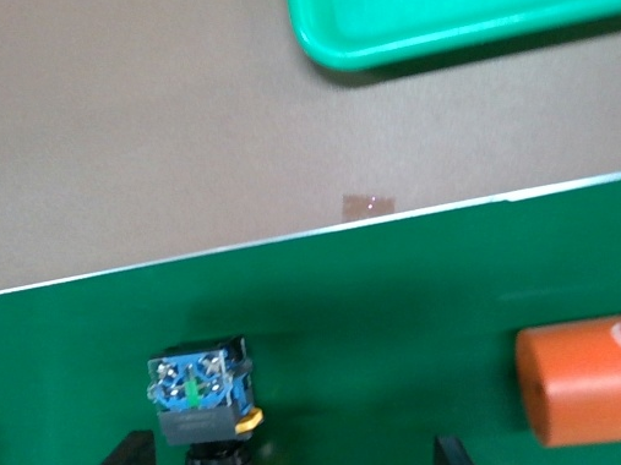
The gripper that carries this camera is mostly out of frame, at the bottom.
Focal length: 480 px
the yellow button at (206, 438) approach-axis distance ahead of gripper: 2.4 centimetres
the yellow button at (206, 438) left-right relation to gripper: left
